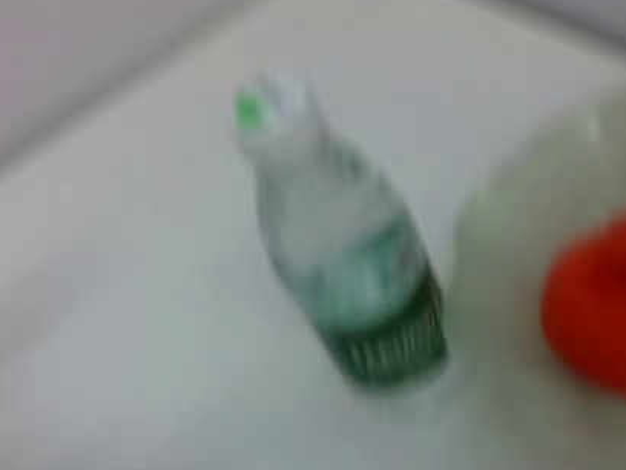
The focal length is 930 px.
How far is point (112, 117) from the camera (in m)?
0.663
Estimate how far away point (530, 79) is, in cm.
53.9
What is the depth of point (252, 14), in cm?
68.5
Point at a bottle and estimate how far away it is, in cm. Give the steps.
Pixel: (347, 252)
Edge pixels: (273, 263), (400, 199)
Span in the image = √((400 - 273)² + (263 - 199)²) = 142 px
Real span ≈ 5.4 cm
Distance from the camera = focal length × real span / span in the image = 930 × 5.4 / 142 = 35.4 cm
